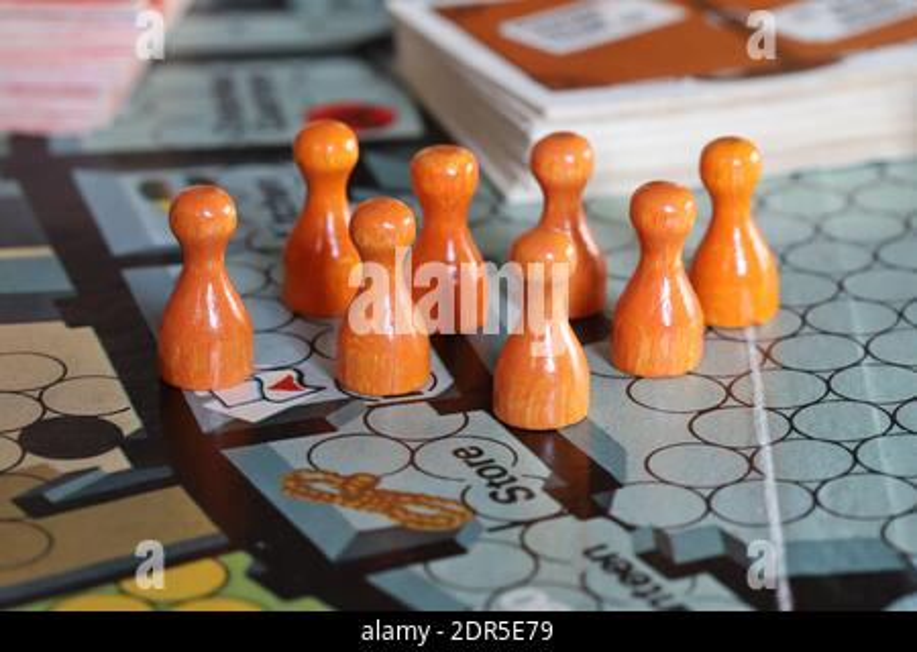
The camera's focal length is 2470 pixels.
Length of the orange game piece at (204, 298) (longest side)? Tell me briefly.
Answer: The object referred to as the orange game piece at (204, 298) is roughly 24 mm long.
